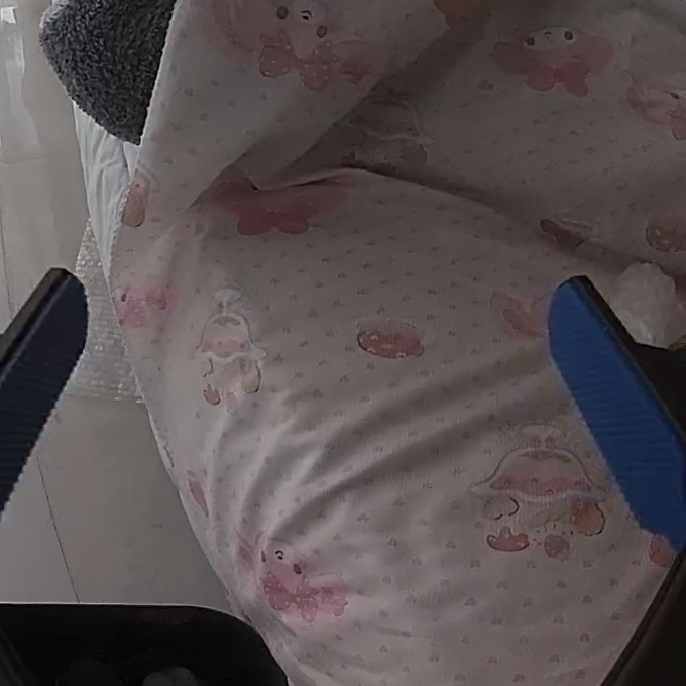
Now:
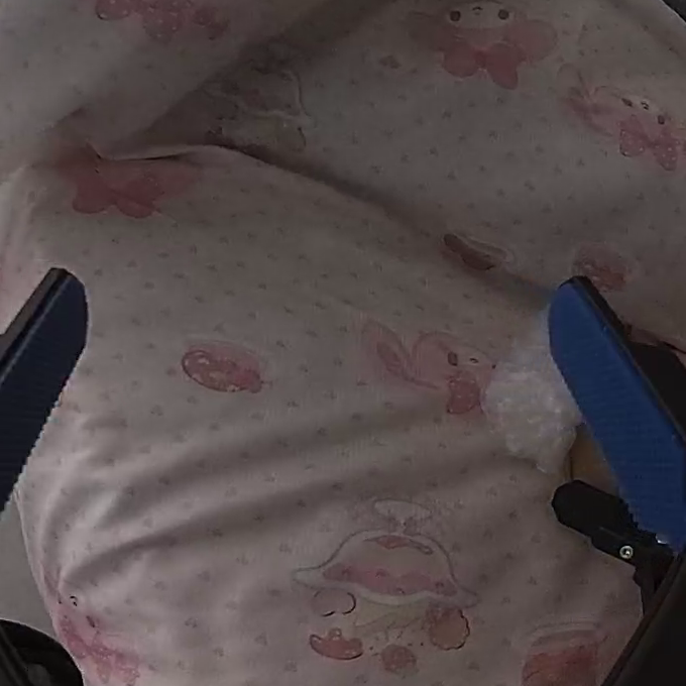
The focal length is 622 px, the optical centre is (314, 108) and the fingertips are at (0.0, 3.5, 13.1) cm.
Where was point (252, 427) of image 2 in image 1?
[420, 381]
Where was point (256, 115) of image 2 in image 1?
[383, 140]
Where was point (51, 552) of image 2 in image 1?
[251, 519]
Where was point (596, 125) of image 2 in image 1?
[652, 117]
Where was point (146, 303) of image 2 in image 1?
[319, 298]
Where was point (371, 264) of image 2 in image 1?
[489, 249]
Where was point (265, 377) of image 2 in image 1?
[424, 343]
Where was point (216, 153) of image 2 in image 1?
[353, 174]
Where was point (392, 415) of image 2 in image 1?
[525, 359]
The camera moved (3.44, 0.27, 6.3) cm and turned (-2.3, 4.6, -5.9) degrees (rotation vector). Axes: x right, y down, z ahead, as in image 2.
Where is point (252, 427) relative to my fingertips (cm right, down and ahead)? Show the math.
In image 1: (420, 381)
Lens distortion: too large to triangulate
Estimated depth ≈ 18.6 cm
Right of the camera ≈ -2.0 cm
Down from the camera ≈ 10.6 cm
Offset = (right, down, depth) − fingertips = (-2.0, 10.6, 18.6) − (0.0, 3.5, 13.1) = (-2.0, 7.1, 5.5) cm
If I closed now, would that point be between the fingertips? no
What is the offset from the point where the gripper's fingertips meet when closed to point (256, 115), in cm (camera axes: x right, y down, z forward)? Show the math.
In image 1: (383, 140)
Lens distortion: small
With the camera's turn undone = (383, 140) rotated by (2.3, -4.6, 5.9) degrees = (330, 119)
Parallax in x = 330 − 256 = 74 px
Pixels from centre = 330 − 314 = 16 px
Depth = (focal length × move right − pixels from centre × move ahead) ÷ parallax = (622 × 3.44 − 16 × 6.3) ÷ 74 = (2139.68 − 100.8) ÷ 74 = 2038.88 ÷ 74 = 27.6 cm
Right of the camera = (x − centre x) × depth ÷ focal length = (256 − 314) × 27.6 ÷ 622 = -2.6 cm
Down from the camera = (y − centre y) × depth ÷ focal length = (115 − 108) × 27.6 ÷ 622 = 0.3 cm
Offset = (right, down, depth) − fingertips = (-2.6, 0.3, 27.6) − (0.0, 3.5, 13.1) = (-2.6, -3.2, 14.5) cm
If I closed now, would that point be between the fingertips? no
